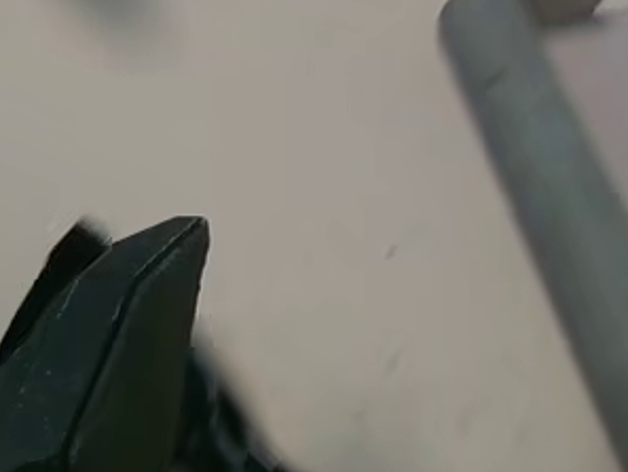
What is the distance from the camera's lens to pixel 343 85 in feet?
0.82

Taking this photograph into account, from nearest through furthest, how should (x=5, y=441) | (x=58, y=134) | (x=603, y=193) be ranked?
(x=5, y=441) < (x=603, y=193) < (x=58, y=134)

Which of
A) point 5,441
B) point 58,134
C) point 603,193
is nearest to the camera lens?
point 5,441

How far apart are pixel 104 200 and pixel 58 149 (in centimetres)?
2.2

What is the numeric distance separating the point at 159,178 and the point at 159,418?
13.8cm

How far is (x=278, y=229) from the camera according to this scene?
22.8cm

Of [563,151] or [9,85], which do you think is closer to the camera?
[563,151]

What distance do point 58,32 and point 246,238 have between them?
94 mm

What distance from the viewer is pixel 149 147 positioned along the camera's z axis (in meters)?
0.24

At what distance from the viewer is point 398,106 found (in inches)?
9.72

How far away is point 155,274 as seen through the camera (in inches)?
4.04

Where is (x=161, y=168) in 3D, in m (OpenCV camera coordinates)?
(-0.043, -0.020, 0.236)

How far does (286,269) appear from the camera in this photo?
223mm

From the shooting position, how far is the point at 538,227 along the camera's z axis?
0.22m

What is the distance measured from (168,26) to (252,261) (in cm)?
8.7

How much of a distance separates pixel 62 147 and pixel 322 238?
80mm

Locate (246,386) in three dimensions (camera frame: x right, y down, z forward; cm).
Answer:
(-1.6, 3.6, 20.9)

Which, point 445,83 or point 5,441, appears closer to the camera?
point 5,441

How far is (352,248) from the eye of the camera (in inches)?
8.89

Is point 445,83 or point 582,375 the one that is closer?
point 582,375

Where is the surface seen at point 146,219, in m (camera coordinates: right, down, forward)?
(-0.045, -0.005, 0.229)

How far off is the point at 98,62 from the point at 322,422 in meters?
0.13

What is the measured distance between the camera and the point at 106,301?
97 mm
